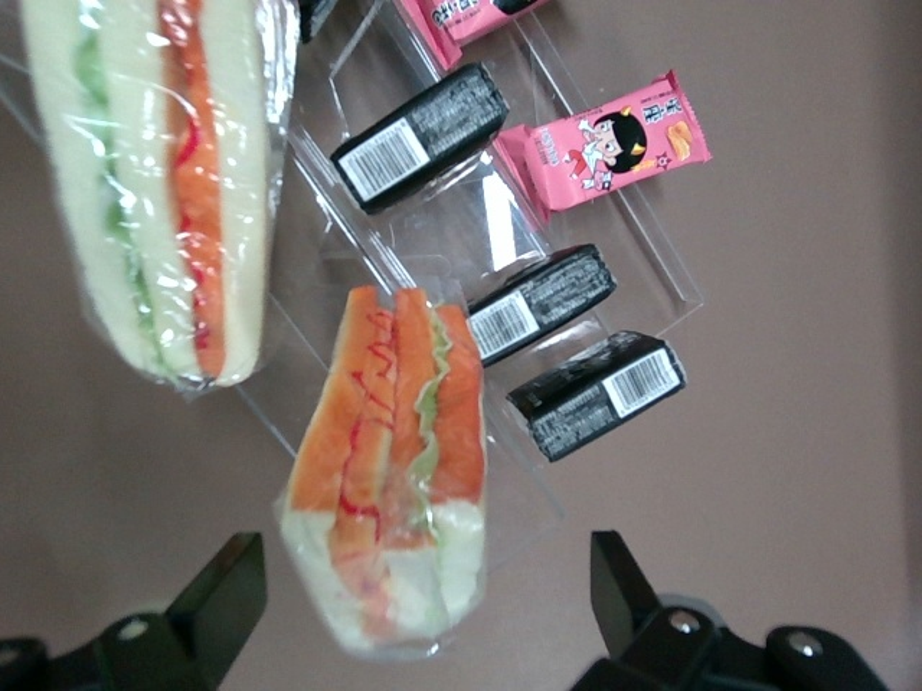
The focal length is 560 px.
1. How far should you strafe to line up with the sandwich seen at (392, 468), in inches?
Left 0.3 in
